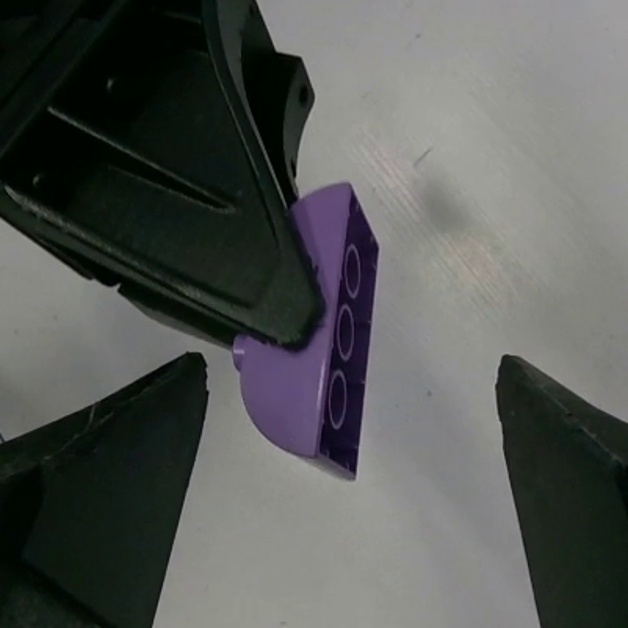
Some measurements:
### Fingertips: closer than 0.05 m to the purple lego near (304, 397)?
yes

